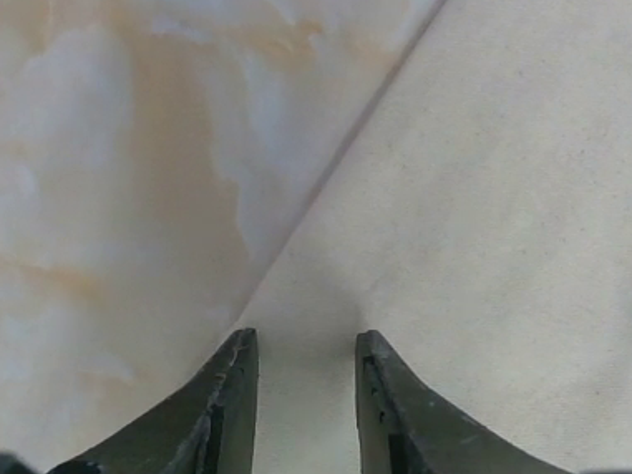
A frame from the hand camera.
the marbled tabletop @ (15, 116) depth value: 14.1cm.
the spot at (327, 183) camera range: 15.1cm.
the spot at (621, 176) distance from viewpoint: 15.9cm.
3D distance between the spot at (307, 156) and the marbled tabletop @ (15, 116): 6.5cm.
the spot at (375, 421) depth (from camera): 9.5cm.
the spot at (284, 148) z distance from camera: 14.9cm.
